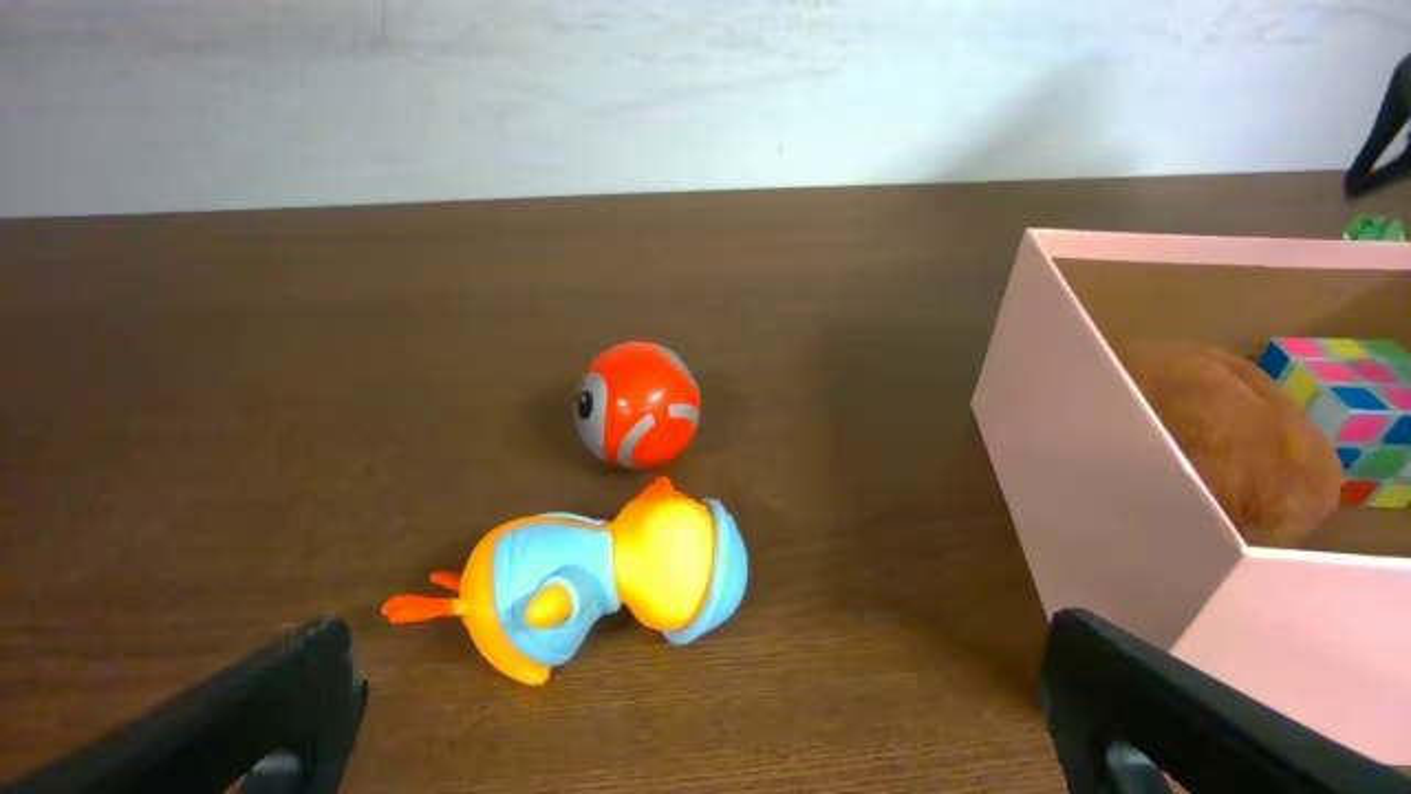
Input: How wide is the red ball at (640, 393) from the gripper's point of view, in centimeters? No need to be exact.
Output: 5
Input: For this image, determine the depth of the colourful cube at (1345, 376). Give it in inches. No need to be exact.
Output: 12
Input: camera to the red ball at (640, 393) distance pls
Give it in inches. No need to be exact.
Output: 12
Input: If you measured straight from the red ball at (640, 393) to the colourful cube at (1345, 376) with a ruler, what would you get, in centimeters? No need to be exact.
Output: 31
